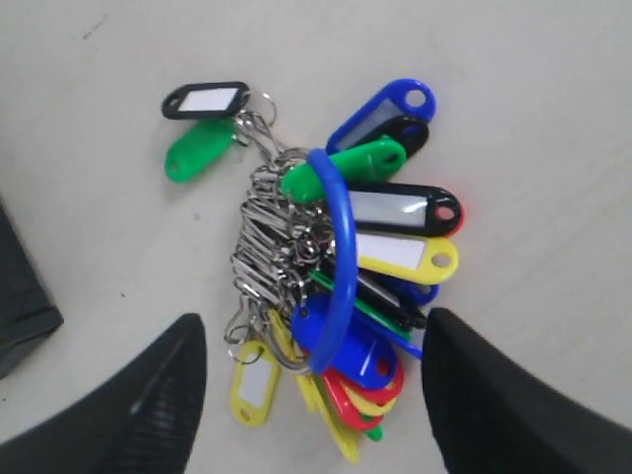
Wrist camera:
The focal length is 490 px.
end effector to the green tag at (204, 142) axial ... 13 centimeters
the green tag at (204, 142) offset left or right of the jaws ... Left: 5 centimeters
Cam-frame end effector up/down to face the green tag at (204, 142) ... Up
